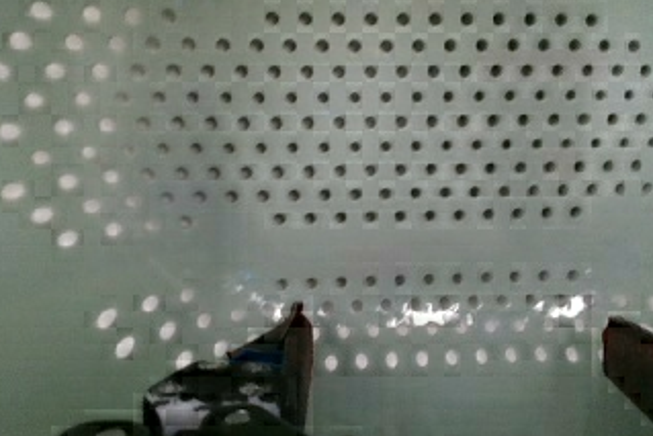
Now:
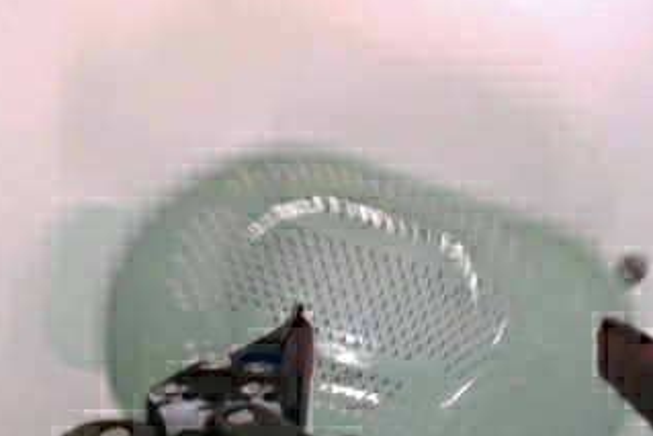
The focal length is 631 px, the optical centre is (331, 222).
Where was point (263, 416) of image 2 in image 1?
on the gripper
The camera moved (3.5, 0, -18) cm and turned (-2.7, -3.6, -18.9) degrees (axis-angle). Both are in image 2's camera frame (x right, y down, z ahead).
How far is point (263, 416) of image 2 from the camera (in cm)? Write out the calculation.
In image 1: it moves with the camera, so can't triangulate
Estimated depth ~ 10.4 cm
